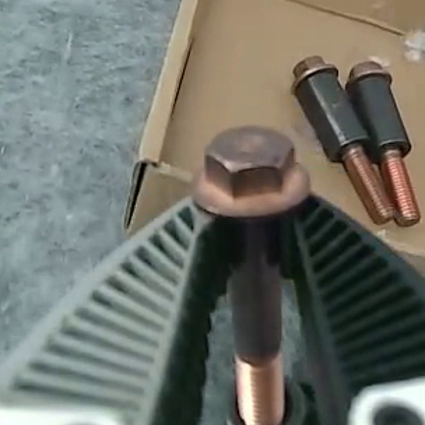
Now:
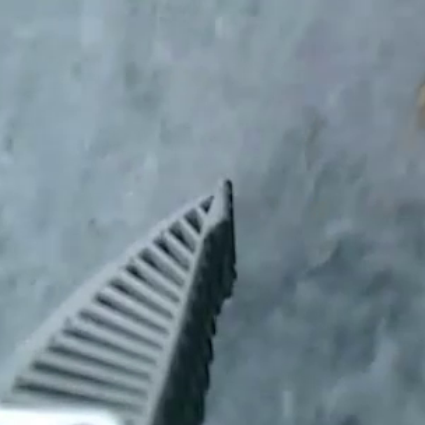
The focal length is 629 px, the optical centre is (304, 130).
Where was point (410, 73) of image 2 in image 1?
[113, 189]
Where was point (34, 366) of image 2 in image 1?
on the gripper
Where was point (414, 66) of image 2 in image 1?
[117, 180]
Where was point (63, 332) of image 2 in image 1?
on the gripper
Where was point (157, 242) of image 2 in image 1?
on the gripper
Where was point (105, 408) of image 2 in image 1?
on the gripper
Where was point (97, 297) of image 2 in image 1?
on the gripper
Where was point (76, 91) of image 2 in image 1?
out of view
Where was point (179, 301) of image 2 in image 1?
on the gripper
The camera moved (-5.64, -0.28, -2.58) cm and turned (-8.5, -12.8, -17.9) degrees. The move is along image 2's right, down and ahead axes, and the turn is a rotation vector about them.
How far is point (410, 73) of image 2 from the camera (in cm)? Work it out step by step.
In image 1: (113, 189)
Lens distortion: small
Without the rotation = (113, 189) rotated by (8.5, 12.8, 17.9) degrees = (263, 58)
Parallax in x = 263 - 410 = -147 px
Pixels from centre = 263 - 304 = -41 px
Depth = (focal length * move right - pixels from centre * move ahead) / parallax = (629 * (-5.64) - (-41) * (-2.58)) / (-147) = (-3547.56 - 105.78) / (-147) = -3653.34 / (-147) = 24.9 cm
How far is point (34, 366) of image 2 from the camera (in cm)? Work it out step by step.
In image 1: it moves with the camera, so can't triangulate
Depth by eye ~ 8.3 cm
